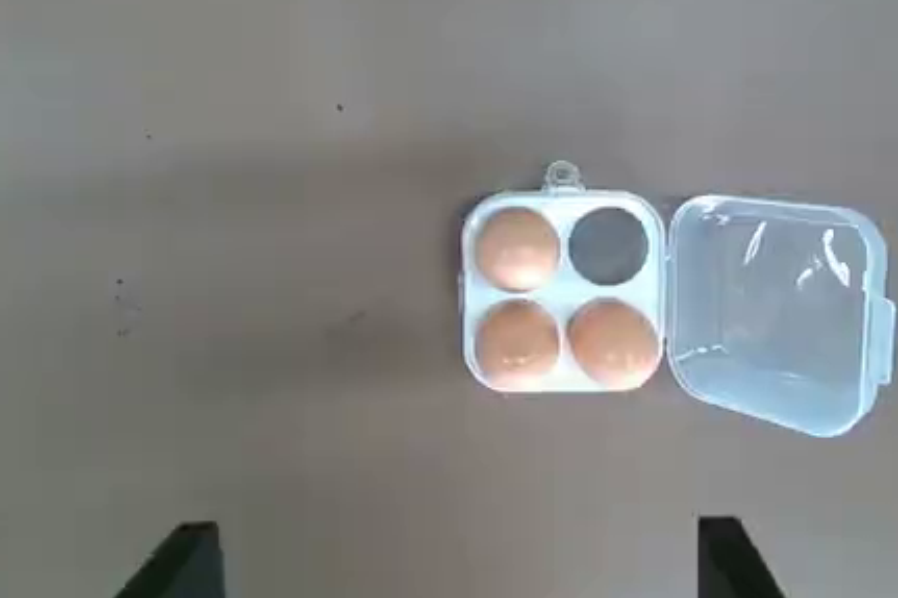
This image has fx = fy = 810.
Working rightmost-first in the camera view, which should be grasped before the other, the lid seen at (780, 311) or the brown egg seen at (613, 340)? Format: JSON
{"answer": "the lid"}

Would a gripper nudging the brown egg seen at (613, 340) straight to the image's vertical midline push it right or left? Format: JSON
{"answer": "left"}

